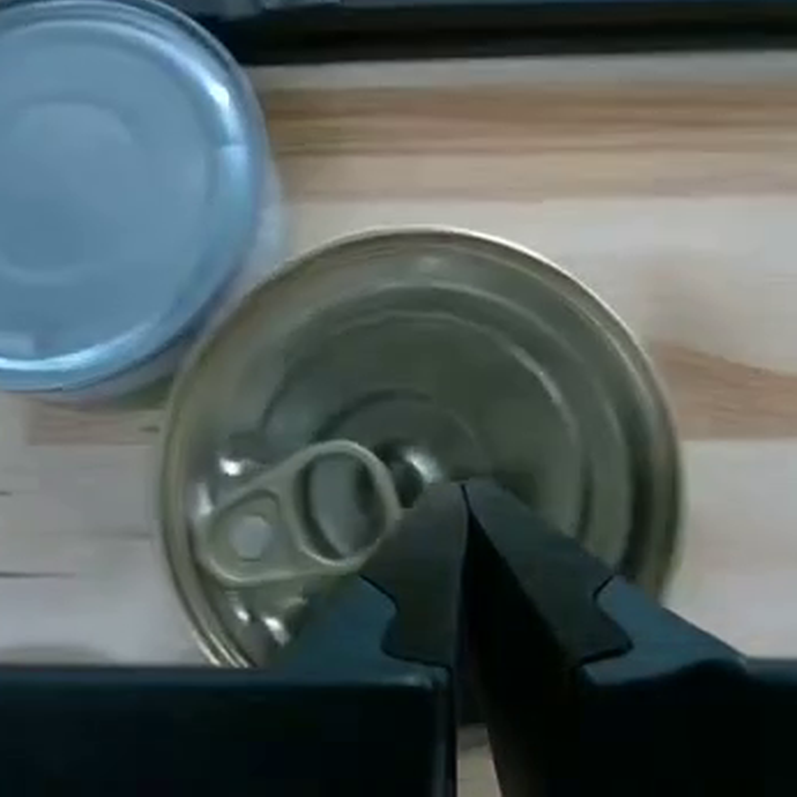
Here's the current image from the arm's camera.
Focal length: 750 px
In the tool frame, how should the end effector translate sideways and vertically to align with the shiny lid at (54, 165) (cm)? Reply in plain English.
It's 7.7 centimetres left and 4.7 centimetres up.
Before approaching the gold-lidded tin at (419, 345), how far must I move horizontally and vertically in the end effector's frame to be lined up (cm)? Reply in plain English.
Go 0.7 centimetres left and 2.0 centimetres up.
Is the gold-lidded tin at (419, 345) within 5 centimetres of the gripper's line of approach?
yes
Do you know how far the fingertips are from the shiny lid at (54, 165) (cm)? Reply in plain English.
10.4 centimetres, roughly.
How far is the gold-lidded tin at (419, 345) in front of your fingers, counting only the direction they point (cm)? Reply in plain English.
About 2.1 centimetres.
